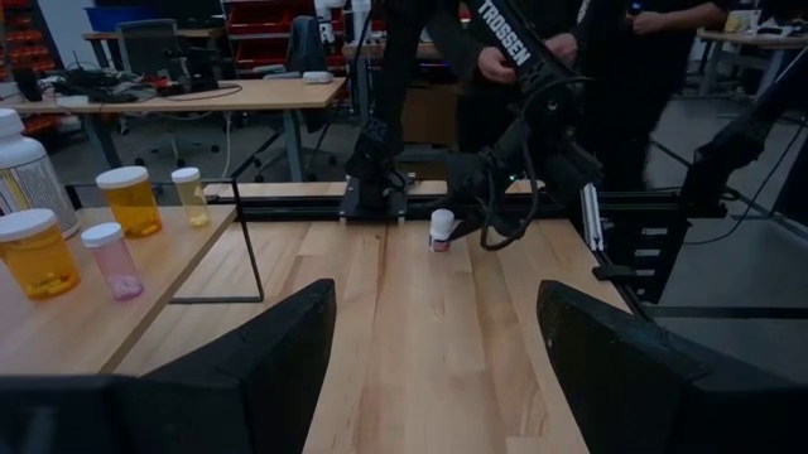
how long is the thing, the small yellow vial at (124, 183)
In real life, the small yellow vial at (124, 183) is about 0.074 m long.
Between the pink vial at (102, 238) and the small white bottle at (442, 226), which is at greater depth?
Comparing how far the pink vial at (102, 238) and the small white bottle at (442, 226) are from the camera, the farther is the small white bottle.
The pink vial at (102, 238): how long?
The overall length of the pink vial at (102, 238) works out to 0.065 m.
